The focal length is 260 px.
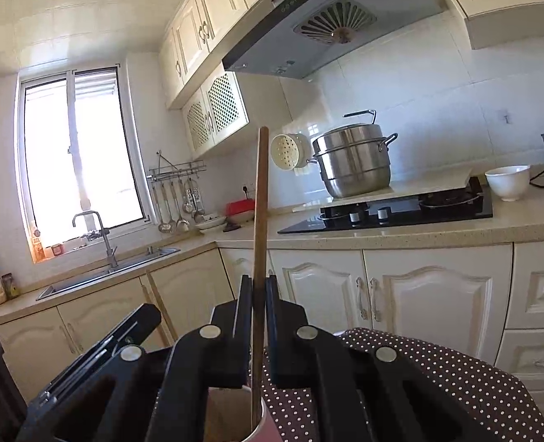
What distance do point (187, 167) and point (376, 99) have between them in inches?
54.81

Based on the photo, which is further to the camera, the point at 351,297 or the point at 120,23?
the point at 120,23

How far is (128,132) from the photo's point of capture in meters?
1.622

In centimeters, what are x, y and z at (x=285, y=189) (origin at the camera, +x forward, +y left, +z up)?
(169.3, -8.7, 20.9)

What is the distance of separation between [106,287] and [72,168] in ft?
3.460

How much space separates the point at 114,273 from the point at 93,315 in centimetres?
23.2

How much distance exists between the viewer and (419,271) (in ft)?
1.802

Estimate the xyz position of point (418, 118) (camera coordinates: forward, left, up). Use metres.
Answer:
(0.920, -0.648, 0.446)

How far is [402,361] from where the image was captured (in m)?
0.065

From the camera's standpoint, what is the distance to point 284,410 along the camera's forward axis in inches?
9.99

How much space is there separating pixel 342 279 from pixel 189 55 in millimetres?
1536

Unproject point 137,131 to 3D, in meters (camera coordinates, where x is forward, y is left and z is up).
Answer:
(1.601, 0.974, 0.656)

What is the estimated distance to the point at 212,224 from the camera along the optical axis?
1.707 m

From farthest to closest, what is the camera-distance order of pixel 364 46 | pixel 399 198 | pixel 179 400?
pixel 364 46 → pixel 399 198 → pixel 179 400

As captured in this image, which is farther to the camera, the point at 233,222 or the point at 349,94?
the point at 233,222

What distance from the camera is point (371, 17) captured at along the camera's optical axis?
746mm

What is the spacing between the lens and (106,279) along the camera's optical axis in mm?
931

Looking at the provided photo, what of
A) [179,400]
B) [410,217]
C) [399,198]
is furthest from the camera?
[399,198]

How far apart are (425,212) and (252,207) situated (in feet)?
4.344

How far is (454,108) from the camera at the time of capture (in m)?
0.780

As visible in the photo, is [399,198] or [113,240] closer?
[399,198]

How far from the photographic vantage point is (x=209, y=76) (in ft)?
4.624

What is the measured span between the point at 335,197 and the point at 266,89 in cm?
83.3
